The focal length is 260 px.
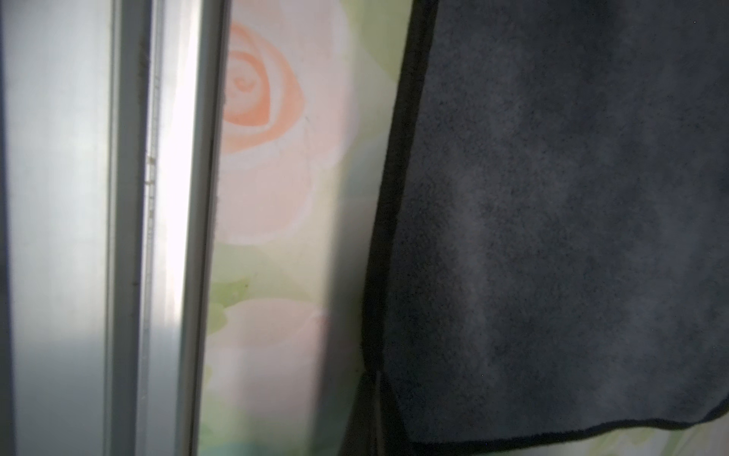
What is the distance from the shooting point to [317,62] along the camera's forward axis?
3.05 inches

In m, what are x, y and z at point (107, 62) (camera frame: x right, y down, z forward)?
(-0.067, -0.042, 0.066)

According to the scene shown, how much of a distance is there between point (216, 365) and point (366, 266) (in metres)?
0.059

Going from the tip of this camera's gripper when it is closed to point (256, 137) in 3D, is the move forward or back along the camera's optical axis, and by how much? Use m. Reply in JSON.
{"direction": "back", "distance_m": 0.018}

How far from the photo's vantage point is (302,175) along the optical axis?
0.269 ft

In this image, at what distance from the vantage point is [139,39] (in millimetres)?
67

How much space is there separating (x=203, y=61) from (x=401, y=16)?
6.1cm

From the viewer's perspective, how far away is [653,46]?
0.107 meters

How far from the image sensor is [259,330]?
0.086 metres

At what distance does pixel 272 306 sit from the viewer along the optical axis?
0.086m

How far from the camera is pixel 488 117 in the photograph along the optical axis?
0.306 ft

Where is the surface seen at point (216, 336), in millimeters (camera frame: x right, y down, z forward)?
(-49, 31, 84)

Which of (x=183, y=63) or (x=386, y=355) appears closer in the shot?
(x=183, y=63)

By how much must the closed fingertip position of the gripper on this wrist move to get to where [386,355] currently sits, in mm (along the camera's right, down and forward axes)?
(7, -8, 3)

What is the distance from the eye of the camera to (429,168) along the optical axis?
0.092 m

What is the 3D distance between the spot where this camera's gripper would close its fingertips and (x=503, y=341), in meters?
0.060

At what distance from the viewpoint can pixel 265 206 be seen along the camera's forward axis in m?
0.081

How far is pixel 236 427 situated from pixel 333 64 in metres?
0.118

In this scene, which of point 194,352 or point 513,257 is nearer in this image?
point 194,352

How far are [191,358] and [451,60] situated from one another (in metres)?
0.127

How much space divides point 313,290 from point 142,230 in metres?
0.053

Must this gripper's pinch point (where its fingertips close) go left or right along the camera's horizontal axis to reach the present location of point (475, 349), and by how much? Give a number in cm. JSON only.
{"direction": "right", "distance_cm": 4.4}

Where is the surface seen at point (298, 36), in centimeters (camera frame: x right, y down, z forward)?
(-2.0, -5.4, 7.5)

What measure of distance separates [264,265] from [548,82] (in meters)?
0.121
